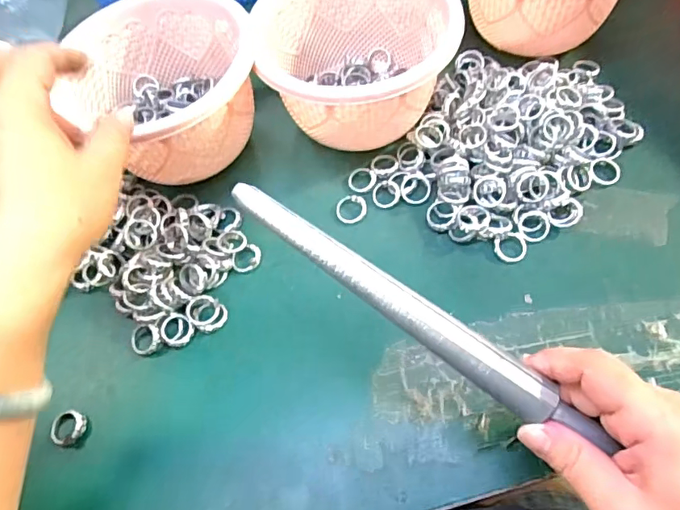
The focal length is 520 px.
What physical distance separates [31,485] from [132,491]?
5.9 centimetres

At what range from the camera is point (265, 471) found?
11.79 inches

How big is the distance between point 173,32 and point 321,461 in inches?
13.53

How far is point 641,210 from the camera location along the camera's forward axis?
364mm

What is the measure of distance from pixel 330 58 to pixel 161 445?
1.072ft

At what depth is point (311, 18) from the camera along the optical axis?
42.1cm

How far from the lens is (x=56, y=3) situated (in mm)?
520

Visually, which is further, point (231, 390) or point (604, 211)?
point (604, 211)

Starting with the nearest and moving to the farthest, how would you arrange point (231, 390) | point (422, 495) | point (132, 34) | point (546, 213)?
1. point (422, 495)
2. point (231, 390)
3. point (546, 213)
4. point (132, 34)

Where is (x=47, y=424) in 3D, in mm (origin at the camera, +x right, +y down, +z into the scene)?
(-178, 103, 315)

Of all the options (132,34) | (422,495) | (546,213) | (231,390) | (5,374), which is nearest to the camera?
(5,374)

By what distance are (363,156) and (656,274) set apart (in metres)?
0.222

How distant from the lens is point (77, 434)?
0.315m

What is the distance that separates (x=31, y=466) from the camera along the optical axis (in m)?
0.306

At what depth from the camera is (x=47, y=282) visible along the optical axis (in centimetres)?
22.9

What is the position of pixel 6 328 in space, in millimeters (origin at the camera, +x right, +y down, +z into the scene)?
(-140, 31, 217)

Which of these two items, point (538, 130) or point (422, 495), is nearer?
point (422, 495)

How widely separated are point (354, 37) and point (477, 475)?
34.8 centimetres

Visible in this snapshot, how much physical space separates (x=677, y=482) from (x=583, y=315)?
0.129 meters

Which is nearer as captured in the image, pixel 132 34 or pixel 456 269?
pixel 456 269

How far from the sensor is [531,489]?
10.93 inches

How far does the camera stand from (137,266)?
356 mm

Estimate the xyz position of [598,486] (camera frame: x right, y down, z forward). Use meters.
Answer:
(0.116, 0.104, 0.233)
